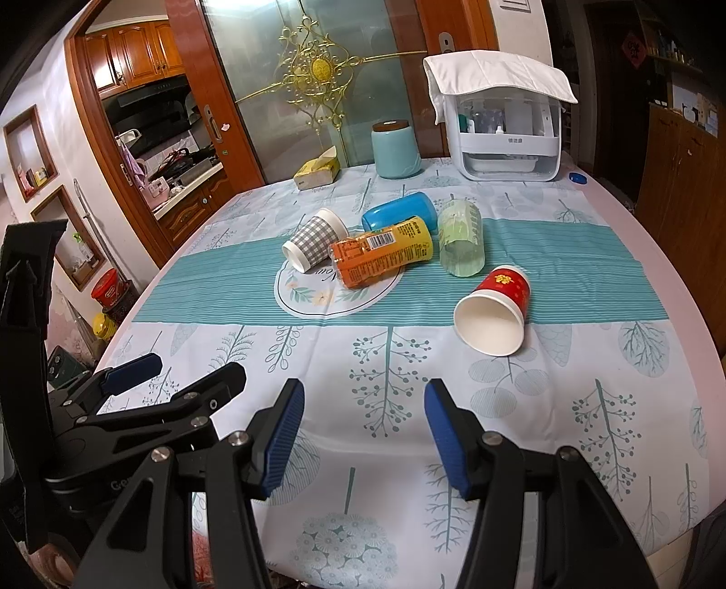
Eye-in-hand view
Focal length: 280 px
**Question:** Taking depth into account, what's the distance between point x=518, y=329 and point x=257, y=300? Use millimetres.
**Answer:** Approx. 355 millimetres.

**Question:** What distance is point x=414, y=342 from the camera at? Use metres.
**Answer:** Approx. 0.294 metres.

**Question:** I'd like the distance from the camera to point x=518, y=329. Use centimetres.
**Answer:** Approx. 23.1 centimetres.

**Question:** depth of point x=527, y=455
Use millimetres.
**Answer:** Approx. 71 millimetres.

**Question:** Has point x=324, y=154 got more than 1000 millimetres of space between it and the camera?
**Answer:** No.

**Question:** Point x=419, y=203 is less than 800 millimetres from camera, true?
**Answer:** Yes.

